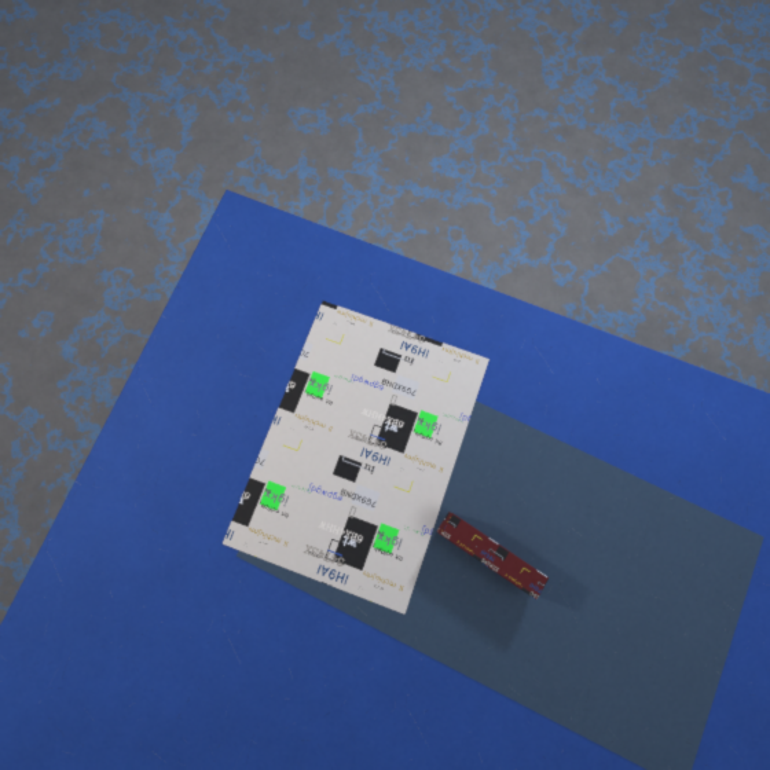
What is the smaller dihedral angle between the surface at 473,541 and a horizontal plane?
0°.
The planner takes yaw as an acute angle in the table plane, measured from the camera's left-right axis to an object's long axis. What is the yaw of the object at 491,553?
34°.
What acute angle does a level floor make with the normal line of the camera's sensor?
79°.
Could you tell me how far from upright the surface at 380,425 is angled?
90°.
